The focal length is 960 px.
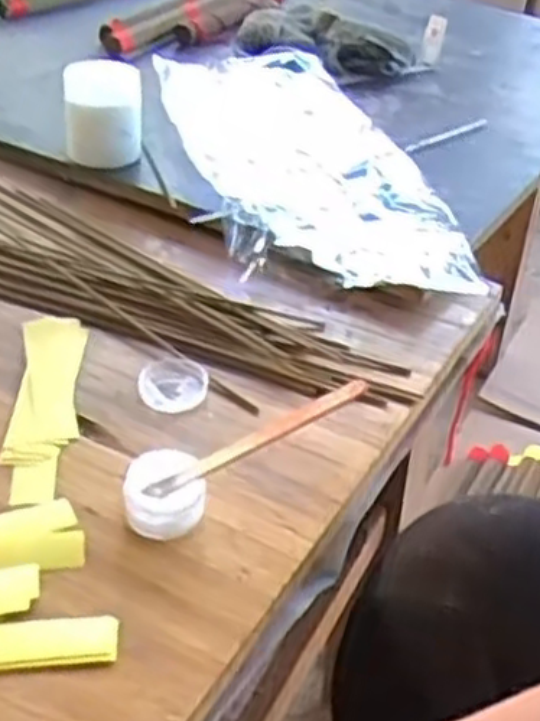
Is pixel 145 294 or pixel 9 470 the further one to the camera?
pixel 145 294

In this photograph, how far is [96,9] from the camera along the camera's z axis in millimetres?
1036

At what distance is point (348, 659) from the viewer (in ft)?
1.49

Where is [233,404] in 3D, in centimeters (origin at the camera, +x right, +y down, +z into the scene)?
(-2.0, 2.4, 53.1)

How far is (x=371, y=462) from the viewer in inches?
19.61

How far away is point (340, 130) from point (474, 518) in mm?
415

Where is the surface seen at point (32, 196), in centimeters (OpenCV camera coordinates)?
(-17.2, -12.0, 70.3)

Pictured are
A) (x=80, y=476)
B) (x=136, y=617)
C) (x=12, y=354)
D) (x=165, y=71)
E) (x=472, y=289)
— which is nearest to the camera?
(x=136, y=617)

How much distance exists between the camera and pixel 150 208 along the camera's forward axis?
0.69 m

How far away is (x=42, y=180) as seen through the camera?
28.36 inches

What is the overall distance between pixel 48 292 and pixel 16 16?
1.714 ft

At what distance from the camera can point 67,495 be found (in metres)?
0.47

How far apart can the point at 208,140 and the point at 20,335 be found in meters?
0.23

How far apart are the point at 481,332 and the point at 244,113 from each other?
270 mm

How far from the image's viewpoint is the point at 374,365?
0.56 metres

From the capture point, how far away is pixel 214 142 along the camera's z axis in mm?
704

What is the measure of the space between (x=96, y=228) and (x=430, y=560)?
1.181ft

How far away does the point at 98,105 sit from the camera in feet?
2.29

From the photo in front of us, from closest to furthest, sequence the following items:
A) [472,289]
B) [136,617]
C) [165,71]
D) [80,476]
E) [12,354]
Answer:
1. [136,617]
2. [80,476]
3. [12,354]
4. [472,289]
5. [165,71]

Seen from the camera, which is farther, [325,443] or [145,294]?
[145,294]

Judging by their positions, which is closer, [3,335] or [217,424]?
[217,424]

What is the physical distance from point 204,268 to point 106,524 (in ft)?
0.78

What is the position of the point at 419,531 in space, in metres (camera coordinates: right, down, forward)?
(0.070, 0.080, 0.452)
